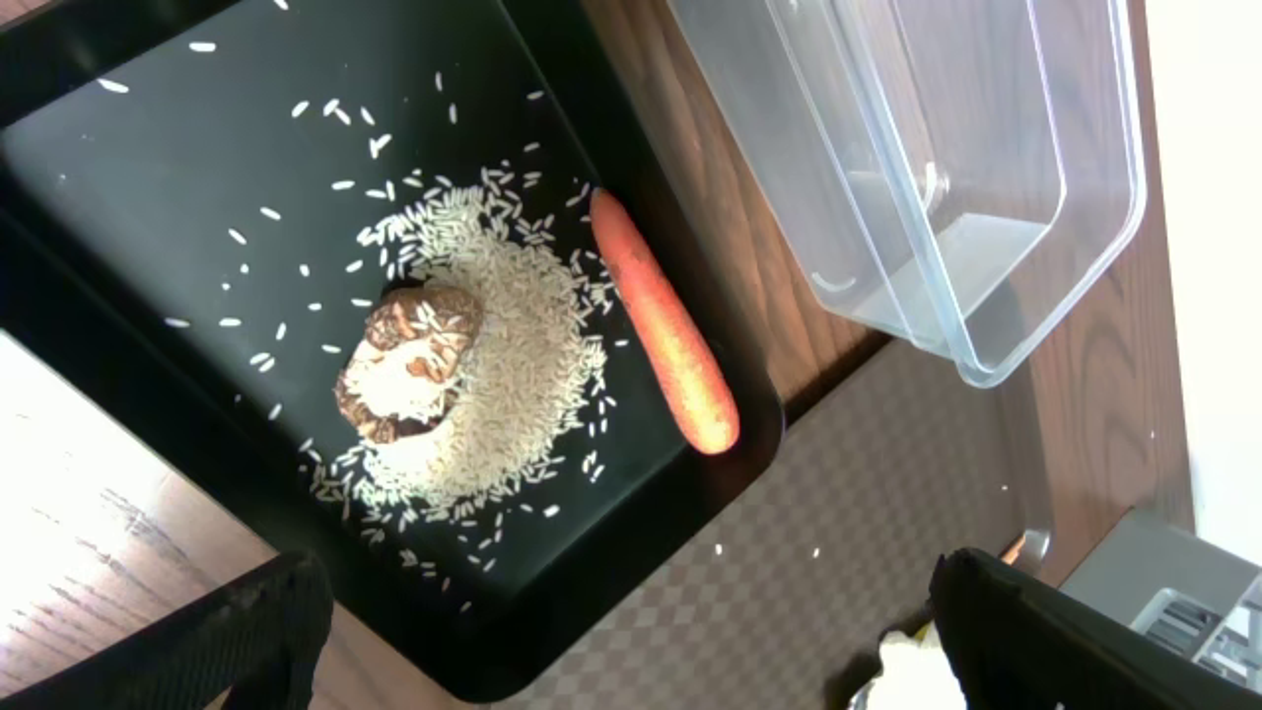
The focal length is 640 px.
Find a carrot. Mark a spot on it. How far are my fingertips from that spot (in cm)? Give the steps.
Where the fingertips would meet: at (629, 583), depth ~ 9.5 cm
Carrot: at (685, 367), depth ~ 28.8 cm
Forward = object depth - fingertip depth = 28.8 - 9.5 = 19.3 cm
Right of the fingertips ~ 2.3 cm
Down from the fingertips ~ -2.8 cm
Distance = sqrt(forward**2 + right**2 + down**2) = sqrt(19.3**2 + 2.3**2 + (-2.8)**2) = 19.6 cm
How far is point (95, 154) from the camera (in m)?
0.193
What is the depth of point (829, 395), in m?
0.370
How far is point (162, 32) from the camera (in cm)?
19.1
